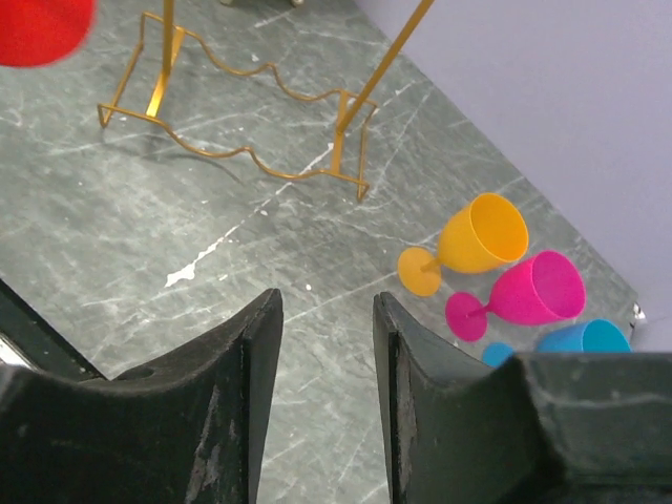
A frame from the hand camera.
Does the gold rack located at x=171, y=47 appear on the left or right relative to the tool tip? left
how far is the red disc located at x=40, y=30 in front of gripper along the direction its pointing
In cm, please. 10.2 centimetres
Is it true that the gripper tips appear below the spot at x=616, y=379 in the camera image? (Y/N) N
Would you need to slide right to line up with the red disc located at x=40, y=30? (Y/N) N
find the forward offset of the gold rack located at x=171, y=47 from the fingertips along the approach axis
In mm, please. 387 millimetres
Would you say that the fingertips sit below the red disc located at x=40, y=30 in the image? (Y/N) Y
